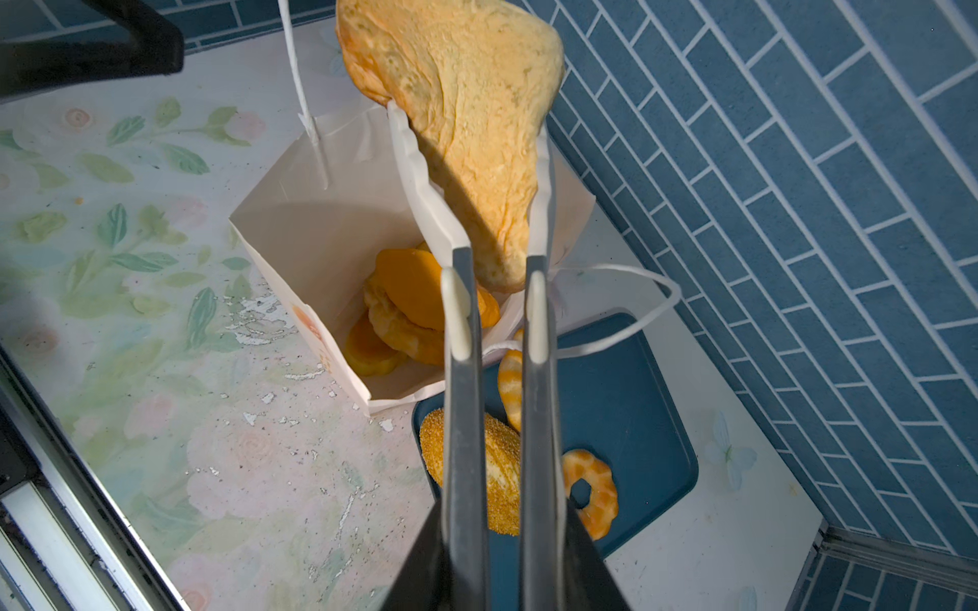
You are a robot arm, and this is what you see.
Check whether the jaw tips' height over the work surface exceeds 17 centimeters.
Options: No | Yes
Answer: Yes
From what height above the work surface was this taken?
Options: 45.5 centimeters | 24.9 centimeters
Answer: 45.5 centimeters
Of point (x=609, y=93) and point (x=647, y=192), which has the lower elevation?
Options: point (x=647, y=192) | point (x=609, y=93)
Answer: point (x=647, y=192)
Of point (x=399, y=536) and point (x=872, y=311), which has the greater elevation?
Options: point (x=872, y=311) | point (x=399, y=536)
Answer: point (x=872, y=311)
